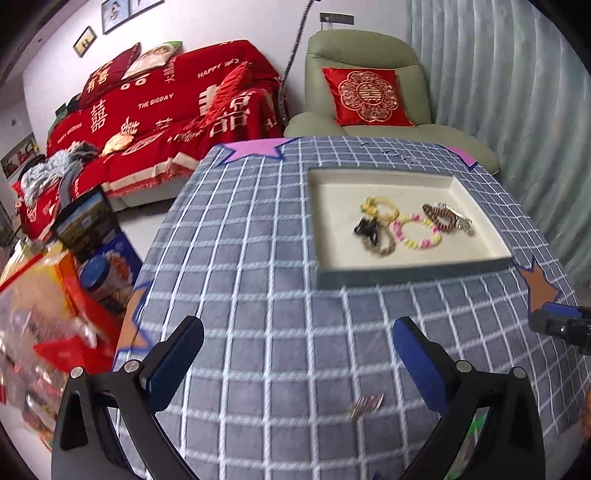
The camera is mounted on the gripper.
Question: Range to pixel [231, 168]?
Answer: 17.7 in

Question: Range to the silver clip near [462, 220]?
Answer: 11.7 in

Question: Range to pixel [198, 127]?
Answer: 37.7 in

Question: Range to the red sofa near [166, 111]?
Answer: 46.3 in

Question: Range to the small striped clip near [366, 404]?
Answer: 6.3 in

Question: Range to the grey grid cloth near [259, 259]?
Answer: 10.9 in

